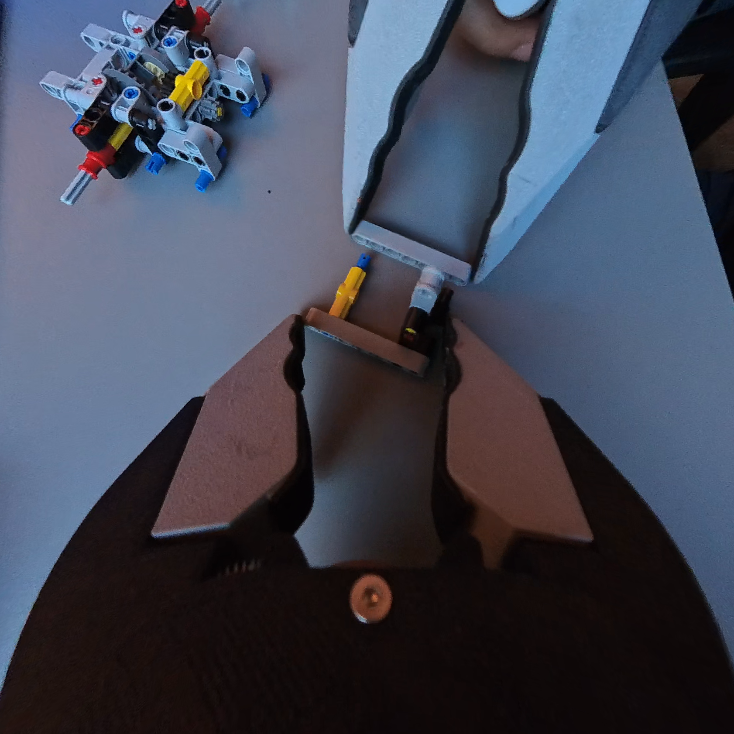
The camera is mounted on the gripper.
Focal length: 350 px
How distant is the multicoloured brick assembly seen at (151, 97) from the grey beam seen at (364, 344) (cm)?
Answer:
14.4 cm
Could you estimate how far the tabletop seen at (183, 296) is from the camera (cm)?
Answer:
15.7 cm
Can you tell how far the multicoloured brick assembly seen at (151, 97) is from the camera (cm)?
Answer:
15.2 cm
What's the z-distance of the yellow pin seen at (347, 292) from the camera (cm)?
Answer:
14.8 cm
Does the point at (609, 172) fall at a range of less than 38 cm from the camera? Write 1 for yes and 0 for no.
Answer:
1
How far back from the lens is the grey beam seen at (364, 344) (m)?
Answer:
0.144 m
